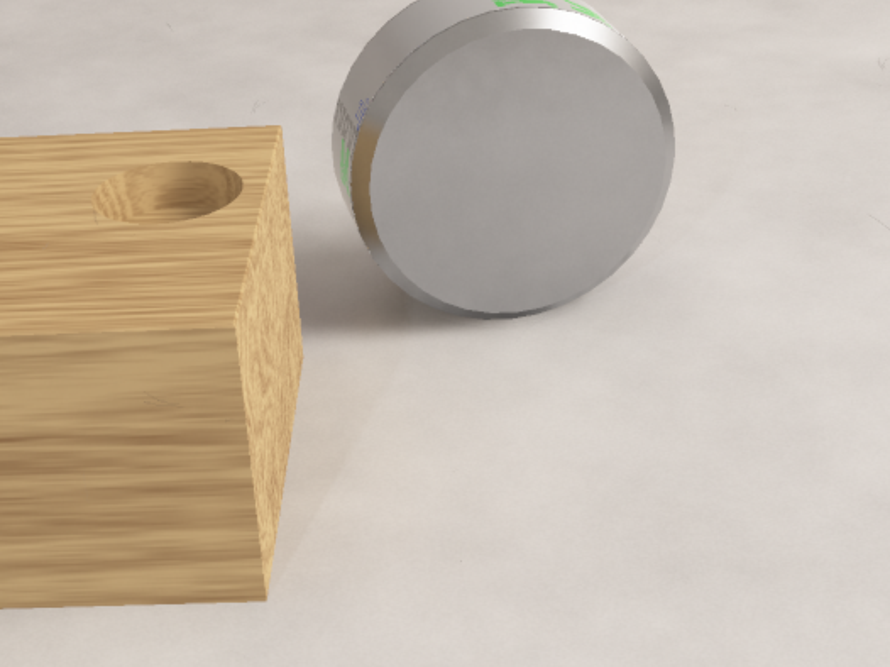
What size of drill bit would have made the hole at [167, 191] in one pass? 34 millimeters.
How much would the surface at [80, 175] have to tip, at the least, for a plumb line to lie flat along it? 90°.
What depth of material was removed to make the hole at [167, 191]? 12 millimeters.
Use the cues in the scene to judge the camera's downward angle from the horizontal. 29°.
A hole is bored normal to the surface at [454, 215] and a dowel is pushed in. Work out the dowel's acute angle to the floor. 0°.
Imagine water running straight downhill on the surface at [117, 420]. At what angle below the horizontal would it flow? 90°.
